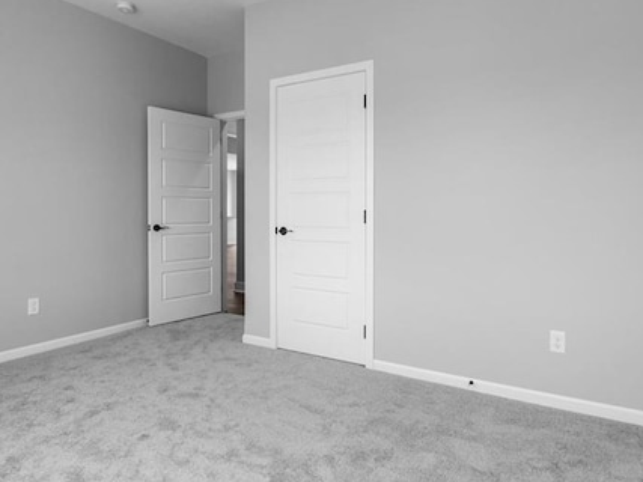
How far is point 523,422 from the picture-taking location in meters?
2.52

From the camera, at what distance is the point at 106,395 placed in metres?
2.81

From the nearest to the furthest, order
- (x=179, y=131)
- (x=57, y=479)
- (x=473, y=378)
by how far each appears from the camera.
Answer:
(x=57, y=479) → (x=473, y=378) → (x=179, y=131)

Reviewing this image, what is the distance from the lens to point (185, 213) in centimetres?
474

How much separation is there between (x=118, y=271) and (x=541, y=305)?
344 cm

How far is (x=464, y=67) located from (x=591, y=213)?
1.13m

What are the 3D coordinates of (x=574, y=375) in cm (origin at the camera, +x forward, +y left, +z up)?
(267, -139, -73)

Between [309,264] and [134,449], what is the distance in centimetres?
181

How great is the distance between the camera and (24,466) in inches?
80.1

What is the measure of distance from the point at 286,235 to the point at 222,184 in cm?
173

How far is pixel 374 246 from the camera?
3301 millimetres

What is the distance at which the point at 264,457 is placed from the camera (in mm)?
2144

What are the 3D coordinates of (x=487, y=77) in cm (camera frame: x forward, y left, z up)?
(282, -100, 99)

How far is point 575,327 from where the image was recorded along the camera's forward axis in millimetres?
2656

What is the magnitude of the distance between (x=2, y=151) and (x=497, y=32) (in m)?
3.49

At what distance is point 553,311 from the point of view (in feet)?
8.90

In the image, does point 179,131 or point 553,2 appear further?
point 179,131

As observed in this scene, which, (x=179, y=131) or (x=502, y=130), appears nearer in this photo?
(x=502, y=130)

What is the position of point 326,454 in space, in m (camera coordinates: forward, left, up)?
(2.18, -0.02, -0.95)

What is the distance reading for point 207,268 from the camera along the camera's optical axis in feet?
16.3

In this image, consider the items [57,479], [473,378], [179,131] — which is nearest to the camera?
[57,479]

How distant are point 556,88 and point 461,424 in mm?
1889
